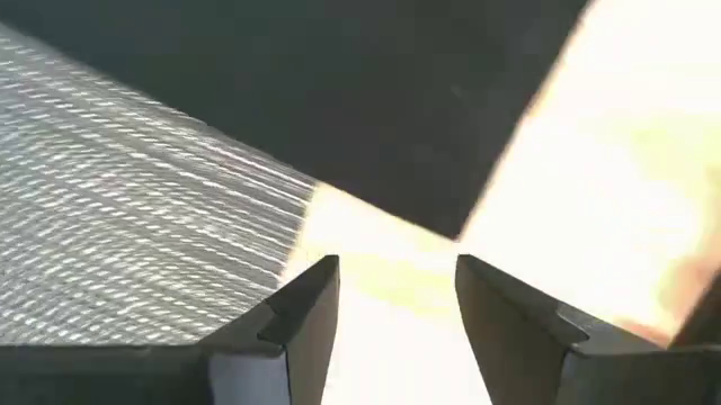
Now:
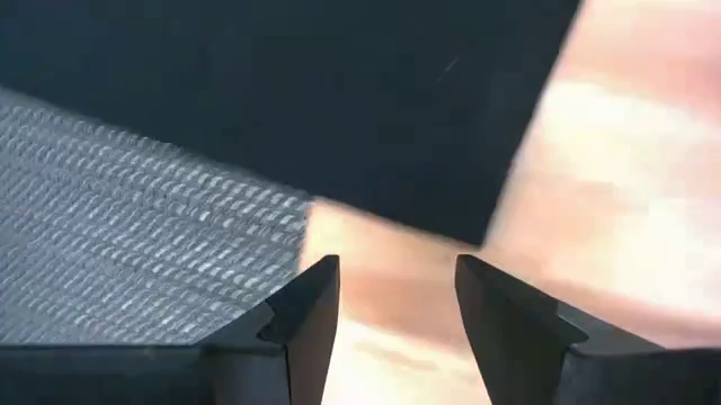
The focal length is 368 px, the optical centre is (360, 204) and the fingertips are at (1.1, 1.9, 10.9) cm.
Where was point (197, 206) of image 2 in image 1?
[202, 175]
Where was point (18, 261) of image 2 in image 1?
out of view
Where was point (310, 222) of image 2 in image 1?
[311, 204]
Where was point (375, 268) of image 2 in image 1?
[369, 247]
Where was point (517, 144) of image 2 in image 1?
[500, 151]
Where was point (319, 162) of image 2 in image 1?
[328, 153]
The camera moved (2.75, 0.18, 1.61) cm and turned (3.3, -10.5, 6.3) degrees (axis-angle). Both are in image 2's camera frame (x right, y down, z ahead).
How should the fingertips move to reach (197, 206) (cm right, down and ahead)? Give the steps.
Same point in image 1: (202, 175)
Lens distortion: small
With the camera's turn undone = (202, 175) rotated by (-3.3, 10.5, -6.3) degrees = (276, 210)
Shift in x = 276 - 197 = 79 px
Pixels from centre = 276 - 360 = -84 px
Depth = (focal length * move right - pixels from centre * move ahead) / shift = (368 * 2.75 - (-84) * 1.61) / 79 = (1012 - (-135.24)) / 79 = 1147.24 / 79 = 14.5 cm
Right of the camera = (x - centre x) * depth / focal length = (197 - 360) * 14.5 / 368 = -6.4 cm
Down from the camera = (y - centre y) * depth / focal length = (206 - 204) * 14.5 / 368 = 0.1 cm
Offset = (right, down, depth) - fingertips = (-6.4, 0.1, 14.5) - (1.1, 1.9, 10.9) = (-7.5, -1.8, 3.6) cm
Would the fingertips close on that exact spot? no
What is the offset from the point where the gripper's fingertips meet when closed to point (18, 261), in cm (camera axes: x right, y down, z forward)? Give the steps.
Same point in image 1: out of view, so can't triangulate
Depth by eye: about 17.4 cm
Right of the camera: about -16.4 cm
Down from the camera: about 2.7 cm
Offset = (right, down, depth) - fingertips = (-16.4, 2.7, 17.4) - (1.1, 1.9, 10.9) = (-17.5, 0.8, 6.5) cm
Would the fingertips close on that exact spot? no
